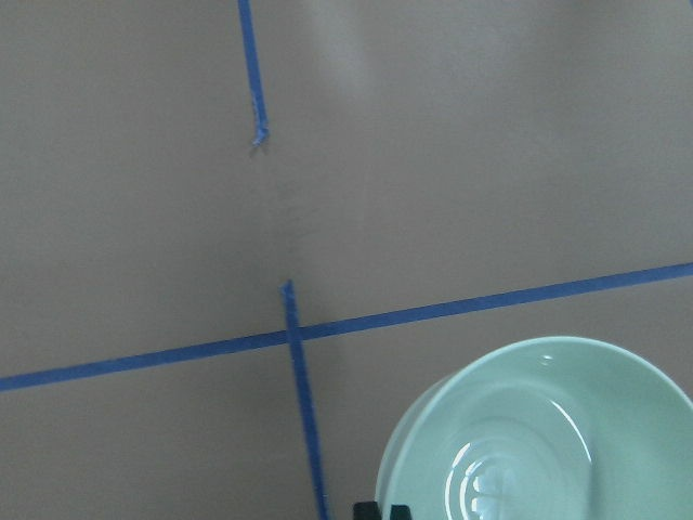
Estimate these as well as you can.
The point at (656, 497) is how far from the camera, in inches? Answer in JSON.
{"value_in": 7.8}

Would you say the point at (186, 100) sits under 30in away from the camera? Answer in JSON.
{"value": true}

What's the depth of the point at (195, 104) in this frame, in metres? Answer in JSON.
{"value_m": 0.413}

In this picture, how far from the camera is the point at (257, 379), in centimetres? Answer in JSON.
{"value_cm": 36.2}

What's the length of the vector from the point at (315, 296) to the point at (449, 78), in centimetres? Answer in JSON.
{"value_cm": 21.5}

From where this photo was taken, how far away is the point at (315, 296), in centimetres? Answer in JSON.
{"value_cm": 37.7}

